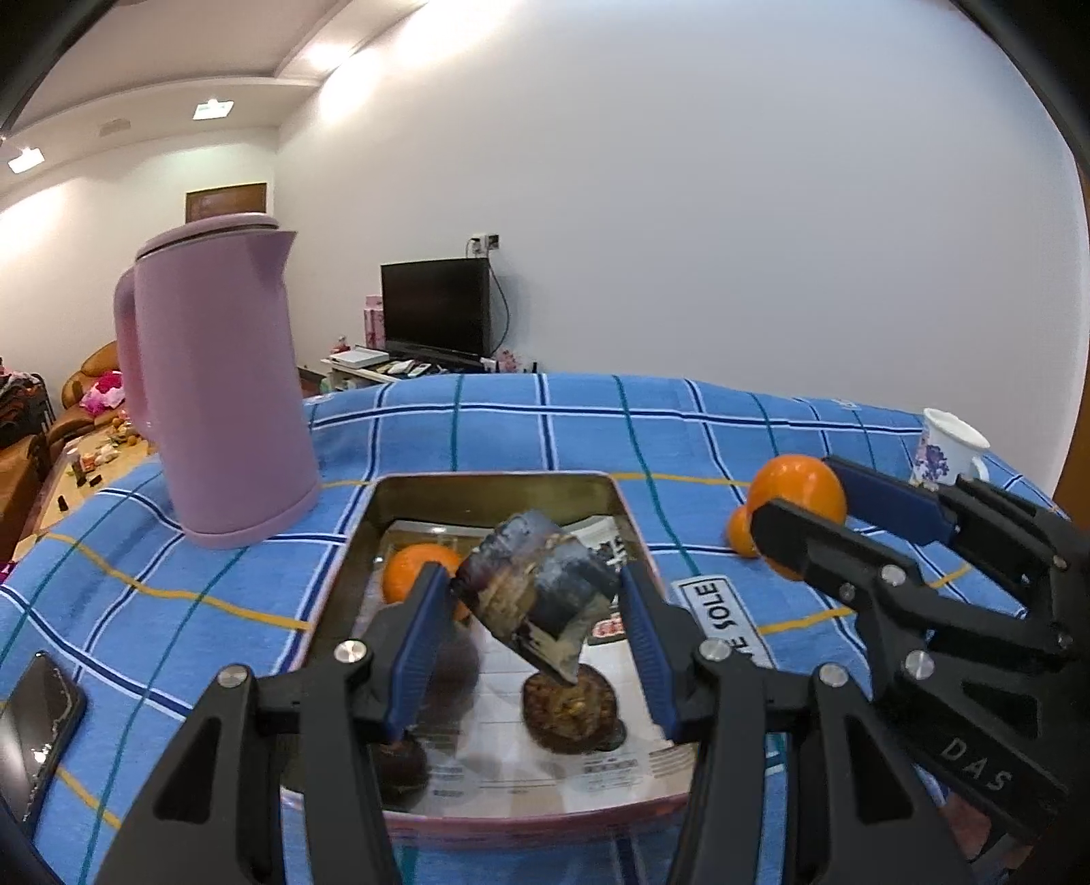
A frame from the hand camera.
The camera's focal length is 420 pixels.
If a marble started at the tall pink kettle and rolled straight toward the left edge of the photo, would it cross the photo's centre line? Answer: no
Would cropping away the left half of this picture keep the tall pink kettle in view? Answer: no
